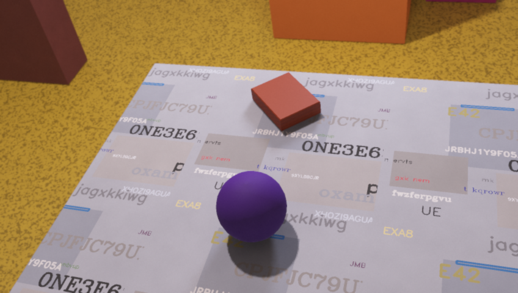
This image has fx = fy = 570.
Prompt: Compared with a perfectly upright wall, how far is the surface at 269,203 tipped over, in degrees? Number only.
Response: 40

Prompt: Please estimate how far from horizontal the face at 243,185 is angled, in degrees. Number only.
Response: 8

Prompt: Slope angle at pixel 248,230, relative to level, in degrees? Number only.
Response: 80

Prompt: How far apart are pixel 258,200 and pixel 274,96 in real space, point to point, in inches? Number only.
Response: 6.7

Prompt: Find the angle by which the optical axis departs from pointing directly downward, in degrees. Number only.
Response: 46

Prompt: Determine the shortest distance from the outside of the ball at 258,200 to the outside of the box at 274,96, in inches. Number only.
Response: 3.5

